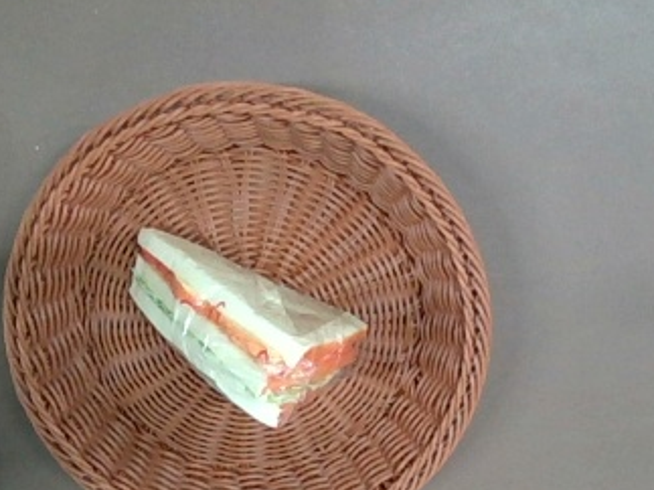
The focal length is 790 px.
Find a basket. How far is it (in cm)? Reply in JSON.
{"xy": [286, 181], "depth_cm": 48.2}
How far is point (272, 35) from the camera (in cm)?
47.2
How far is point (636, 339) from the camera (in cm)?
52.7
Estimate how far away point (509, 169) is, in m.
0.49
